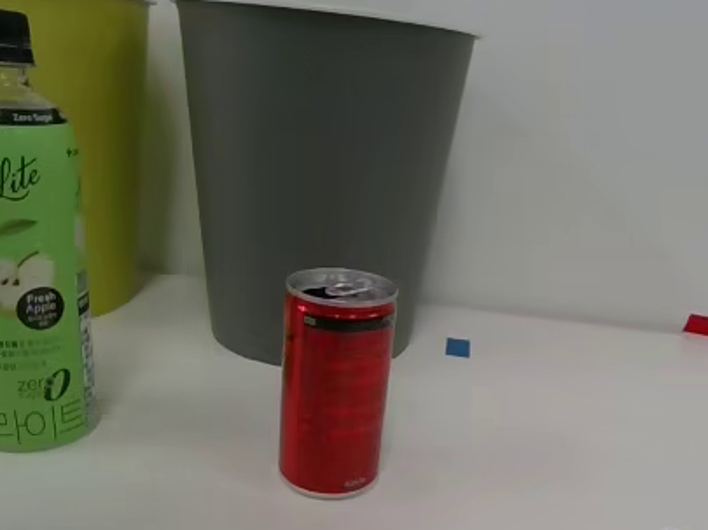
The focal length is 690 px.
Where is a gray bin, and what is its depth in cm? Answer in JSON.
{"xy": [320, 186], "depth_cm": 42.3}
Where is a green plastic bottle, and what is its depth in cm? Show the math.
Position in the image: (32, 266)
Edge pixels: (42, 97), (42, 450)
Span in pixels = 450 - 97 = 353 px
True span: about 17.3 cm
Distance = focal length * true span / span in pixels = 690 * 17.3 / 353 = 33.8 cm
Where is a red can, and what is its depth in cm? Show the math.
Position in the image: (336, 380)
Edge pixels: (324, 497), (343, 269)
Span in pixels = sqrt((343 - 324)^2 + (497 - 269)^2) = 229 px
True span: about 11.4 cm
Distance = focal length * true span / span in pixels = 690 * 11.4 / 229 = 34.3 cm
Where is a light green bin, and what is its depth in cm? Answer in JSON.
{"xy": [93, 133], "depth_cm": 47.4}
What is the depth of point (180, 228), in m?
0.634
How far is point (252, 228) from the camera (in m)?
0.442
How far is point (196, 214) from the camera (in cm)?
62.7
